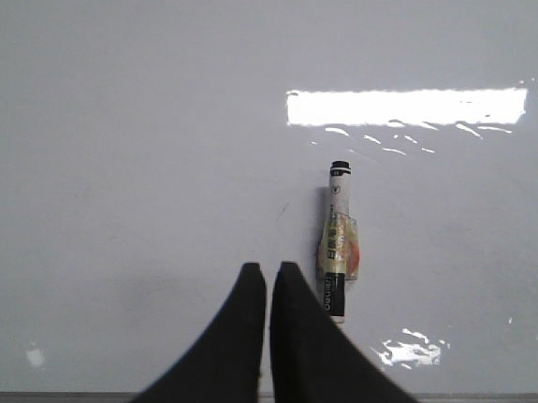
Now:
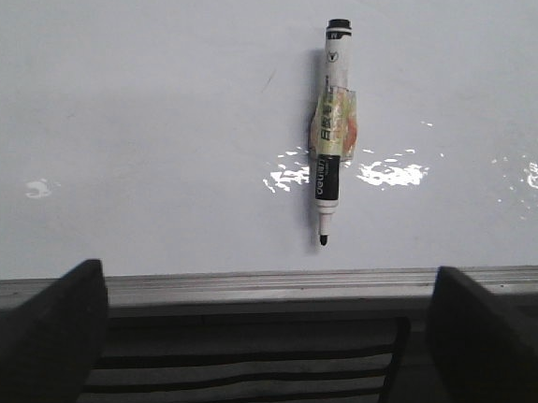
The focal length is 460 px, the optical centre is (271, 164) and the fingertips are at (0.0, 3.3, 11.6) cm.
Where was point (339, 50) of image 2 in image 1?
[340, 185]
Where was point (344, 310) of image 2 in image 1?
out of view
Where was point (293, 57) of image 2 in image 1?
[303, 193]
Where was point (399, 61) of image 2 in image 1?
[391, 198]
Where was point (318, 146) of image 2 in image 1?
[325, 265]
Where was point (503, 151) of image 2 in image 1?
[492, 278]
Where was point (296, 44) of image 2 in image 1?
[305, 183]
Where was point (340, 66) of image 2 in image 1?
[342, 197]
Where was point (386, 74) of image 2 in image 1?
[382, 208]
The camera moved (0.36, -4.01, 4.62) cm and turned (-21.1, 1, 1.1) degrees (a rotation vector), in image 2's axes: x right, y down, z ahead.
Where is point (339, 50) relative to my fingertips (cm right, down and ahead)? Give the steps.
Match in image 1: (340, 185)
Lens distortion: small
Without the rotation = (340, 185) rotated by (21.1, -1, -1.1) degrees = (334, 9)
Parallax in y = 9 - 50 = -41 px
Pixels from centre = 9 - 164 = -155 px
Depth = (focal length · move down - pixels from centre · move ahead) / parallax = (460 · (-4.01) - (-155) · 4.62) / (-41) = (-1844.6 - (-716.1)) / (-41) = -1128.5 / (-41) = 27.5 cm
Right of the camera = (x - centre x) · depth / focal length = (339 - 271) · 27.5 / 460 = 4.1 cm
Down from the camera = (y - centre y) · depth / focal length = (50 - 164) · 27.5 / 460 = -6.8 cm
From the fingertips = (right, down, depth) - fingertips = (4.1, -6.8, 27.5) - (0.0, 3.3, 11.6) = (4.1, -10.1, 15.9) cm
Would the fingertips close on that exact spot? no
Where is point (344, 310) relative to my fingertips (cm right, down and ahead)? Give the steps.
Match in image 1: out of view, so can't triangulate
Depth by eye ≈ 31.1 cm
Right of the camera = (x - centre x) · depth / focal length = (344 - 271) · 31.1 / 460 = 4.9 cm
Down from the camera = (y - centre y) · depth / focal length = (310 - 164) · 31.1 / 460 = 9.9 cm
From the fingertips = (right, down, depth) - fingertips = (4.9, 9.9, 31.1) - (0.0, 3.3, 11.6) = (4.9, 6.6, 19.5) cm
Would the fingertips close on that exact spot? no
